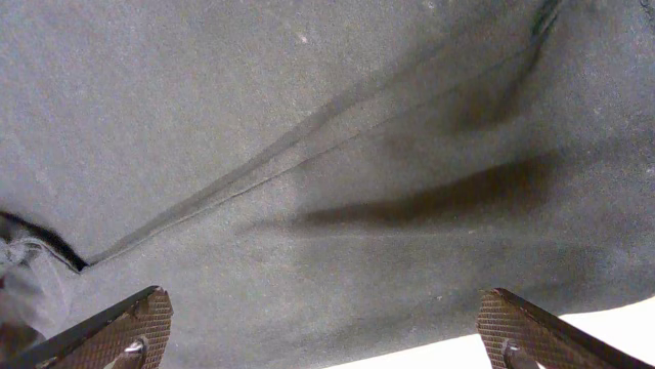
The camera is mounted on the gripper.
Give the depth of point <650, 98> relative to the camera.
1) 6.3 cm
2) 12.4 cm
2
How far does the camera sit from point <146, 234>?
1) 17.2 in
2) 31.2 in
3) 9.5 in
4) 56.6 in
3
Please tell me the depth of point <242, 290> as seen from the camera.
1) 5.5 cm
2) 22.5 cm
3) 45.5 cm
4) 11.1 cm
2
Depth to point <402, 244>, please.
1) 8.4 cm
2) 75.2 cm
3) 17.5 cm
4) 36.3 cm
3
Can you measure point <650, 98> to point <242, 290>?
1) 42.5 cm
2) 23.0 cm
2
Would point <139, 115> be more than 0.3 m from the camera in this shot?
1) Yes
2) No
2
